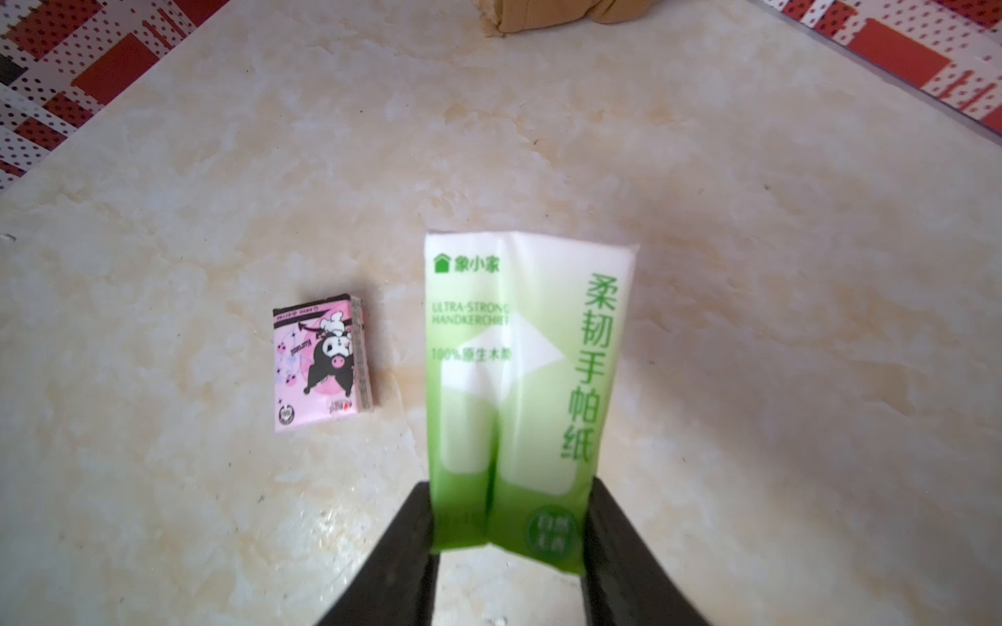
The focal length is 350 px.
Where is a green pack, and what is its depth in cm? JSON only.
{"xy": [526, 296], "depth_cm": 9.0}
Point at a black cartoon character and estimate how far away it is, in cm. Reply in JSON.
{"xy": [332, 353], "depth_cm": 22.1}
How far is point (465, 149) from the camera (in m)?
0.284
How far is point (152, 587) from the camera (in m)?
0.217
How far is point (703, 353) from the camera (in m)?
0.238
